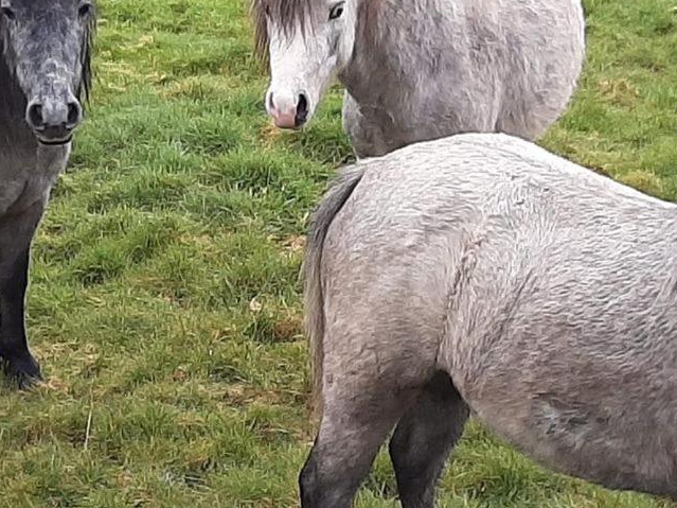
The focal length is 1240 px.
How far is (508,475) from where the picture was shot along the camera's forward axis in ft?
12.9

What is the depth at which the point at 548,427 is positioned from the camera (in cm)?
277

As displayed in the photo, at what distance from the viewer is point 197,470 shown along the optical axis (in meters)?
4.10

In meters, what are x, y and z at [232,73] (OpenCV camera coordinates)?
(-0.64, -1.09, 7.46)

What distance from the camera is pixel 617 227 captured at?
9.22 feet

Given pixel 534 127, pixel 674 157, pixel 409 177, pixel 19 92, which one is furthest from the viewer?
pixel 674 157

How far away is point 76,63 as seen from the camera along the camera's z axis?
13.4ft

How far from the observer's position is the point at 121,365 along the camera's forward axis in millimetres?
4693

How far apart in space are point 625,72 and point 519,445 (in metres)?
5.15

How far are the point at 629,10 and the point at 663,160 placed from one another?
2.57 metres

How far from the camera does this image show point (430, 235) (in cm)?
290

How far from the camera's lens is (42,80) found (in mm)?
3933

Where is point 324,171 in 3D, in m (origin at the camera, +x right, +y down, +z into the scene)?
(-0.07, -0.42, 6.23)

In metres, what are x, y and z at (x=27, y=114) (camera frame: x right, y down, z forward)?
(-0.99, -0.45, 3.97)

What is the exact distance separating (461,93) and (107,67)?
3.61 meters

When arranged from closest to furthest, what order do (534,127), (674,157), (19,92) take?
(19,92)
(534,127)
(674,157)

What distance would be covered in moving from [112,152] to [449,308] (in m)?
3.92

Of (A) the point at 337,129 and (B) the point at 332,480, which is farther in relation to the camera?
(A) the point at 337,129

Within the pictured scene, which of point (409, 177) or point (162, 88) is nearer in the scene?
point (409, 177)

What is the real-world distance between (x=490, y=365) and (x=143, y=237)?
3008mm

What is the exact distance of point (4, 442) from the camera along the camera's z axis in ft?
14.1

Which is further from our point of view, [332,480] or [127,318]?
[127,318]

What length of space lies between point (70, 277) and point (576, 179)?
2.98 meters
